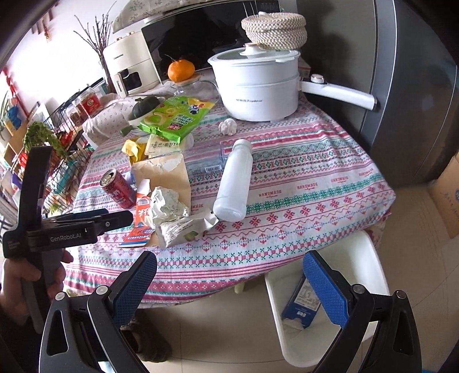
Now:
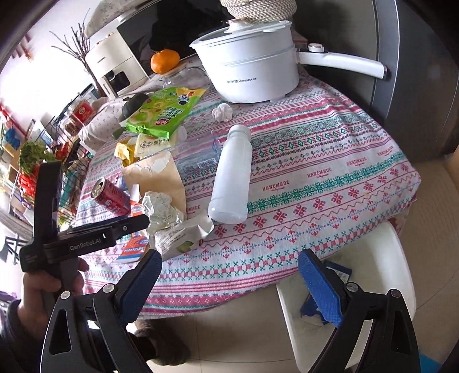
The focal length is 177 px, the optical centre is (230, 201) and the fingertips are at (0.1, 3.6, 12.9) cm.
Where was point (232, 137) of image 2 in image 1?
[237, 149]
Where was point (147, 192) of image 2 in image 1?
[158, 186]
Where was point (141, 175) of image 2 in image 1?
[153, 172]
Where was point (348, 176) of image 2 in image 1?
[331, 190]
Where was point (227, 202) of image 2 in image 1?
[231, 201]
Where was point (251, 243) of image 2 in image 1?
[247, 238]
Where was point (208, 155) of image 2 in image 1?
[213, 163]
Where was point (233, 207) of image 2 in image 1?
[236, 205]
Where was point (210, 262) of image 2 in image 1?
[209, 252]
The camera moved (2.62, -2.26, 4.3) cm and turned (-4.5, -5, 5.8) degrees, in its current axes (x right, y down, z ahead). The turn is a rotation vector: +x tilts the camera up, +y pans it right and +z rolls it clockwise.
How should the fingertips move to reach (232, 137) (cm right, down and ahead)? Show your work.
Match in image 1: (237, 149)
Lens distortion: small
Without the rotation = (237, 149) rotated by (4.5, 5, -5.8) degrees = (247, 132)
Shift in x = 247 - 232 = 15 px
Pixels from centre = 247 - 230 = 17 px
Depth = (focal length × move right - pixels from centre × move ahead) / shift = (177 × 2.62 - 17 × 4.3) / 15 = (463.74 - 73.1) / 15 = 390.64 / 15 = 26.0 cm
Right of the camera ≈ 0.3 cm
Down from the camera ≈ -10.1 cm
From the fingertips = (right, down, depth) - fingertips = (0.3, -10.1, 26.0) - (0.1, 3.6, 12.9) = (0.2, -13.7, 13.1) cm
Between the fingers? no
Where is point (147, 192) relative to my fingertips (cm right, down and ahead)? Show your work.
Match in image 1: (158, 186)
Lens distortion: small
Without the rotation = (158, 186) rotated by (4.5, 5, -5.8) degrees = (173, 179)
Shift in x = 173 - 147 = 26 px
Pixels from centre = 173 - 230 = -57 px
Depth = (focal length × move right - pixels from centre × move ahead) / shift = (177 × 2.62 - (-57) × 4.3) / 26 = (463.74 - (-245.1)) / 26 = 708.84 / 26 = 27.3 cm
Right of the camera ≈ -13.9 cm
Down from the camera ≈ -1.6 cm
From the fingertips = (right, down, depth) - fingertips = (-13.9, -1.6, 27.3) - (0.1, 3.6, 12.9) = (-14.0, -5.2, 14.4) cm
Between the fingers? no
